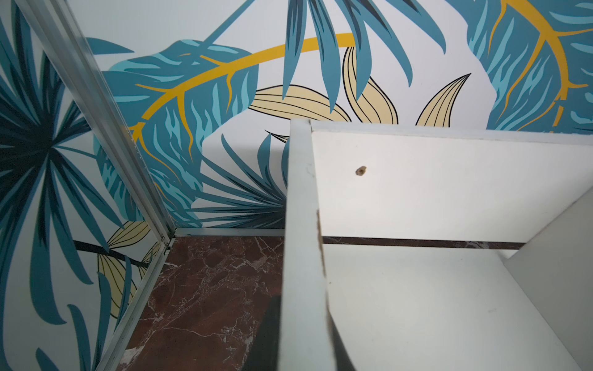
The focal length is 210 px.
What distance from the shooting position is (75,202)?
30.4 centimetres

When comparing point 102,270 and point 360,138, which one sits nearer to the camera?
point 360,138

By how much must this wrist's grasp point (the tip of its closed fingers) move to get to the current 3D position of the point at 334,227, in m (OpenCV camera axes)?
(0.028, -0.022, 0.055)

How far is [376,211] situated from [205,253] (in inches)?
16.40

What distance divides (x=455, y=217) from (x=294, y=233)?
0.144 meters

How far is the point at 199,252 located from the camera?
45.2 cm

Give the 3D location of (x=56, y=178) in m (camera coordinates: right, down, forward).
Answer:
(-0.321, -0.007, 0.277)

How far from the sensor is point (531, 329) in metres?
0.150

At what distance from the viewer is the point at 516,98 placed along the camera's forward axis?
35.7cm

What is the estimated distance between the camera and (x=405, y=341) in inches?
5.47

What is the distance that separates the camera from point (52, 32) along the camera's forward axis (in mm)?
251

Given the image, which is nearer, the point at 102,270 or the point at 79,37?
the point at 79,37

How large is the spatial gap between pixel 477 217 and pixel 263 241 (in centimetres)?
40.4

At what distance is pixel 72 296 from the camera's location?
0.301 metres

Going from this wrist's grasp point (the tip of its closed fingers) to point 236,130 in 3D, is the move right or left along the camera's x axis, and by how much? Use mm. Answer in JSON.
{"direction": "left", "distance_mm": 106}

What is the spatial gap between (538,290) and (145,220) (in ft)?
1.962

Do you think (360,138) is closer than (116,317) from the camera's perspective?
Yes

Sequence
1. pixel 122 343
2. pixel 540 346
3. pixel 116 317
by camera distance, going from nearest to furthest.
pixel 540 346 → pixel 122 343 → pixel 116 317

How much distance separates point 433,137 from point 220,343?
40.2cm

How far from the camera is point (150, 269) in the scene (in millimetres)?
443

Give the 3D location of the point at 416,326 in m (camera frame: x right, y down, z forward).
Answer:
(0.084, 0.094, 0.145)

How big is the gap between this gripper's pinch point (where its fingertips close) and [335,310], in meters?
0.071

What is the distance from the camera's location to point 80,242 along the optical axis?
0.312m

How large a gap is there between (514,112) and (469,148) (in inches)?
15.87

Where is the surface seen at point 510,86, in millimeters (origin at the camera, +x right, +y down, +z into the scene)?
(357, -153, 344)

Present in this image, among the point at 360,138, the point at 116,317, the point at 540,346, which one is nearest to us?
the point at 360,138

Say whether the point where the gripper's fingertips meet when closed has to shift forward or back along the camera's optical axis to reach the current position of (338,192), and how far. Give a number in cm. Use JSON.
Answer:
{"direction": "forward", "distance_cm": 3.7}
